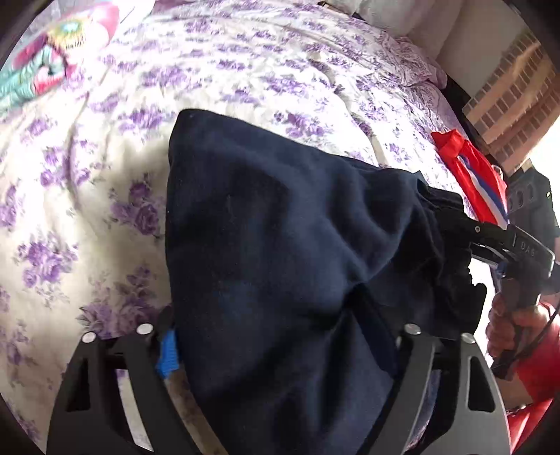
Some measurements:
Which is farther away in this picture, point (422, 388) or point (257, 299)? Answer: point (257, 299)
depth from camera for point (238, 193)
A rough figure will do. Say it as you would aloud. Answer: ten centimetres
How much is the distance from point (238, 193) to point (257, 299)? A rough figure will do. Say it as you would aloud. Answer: five centimetres
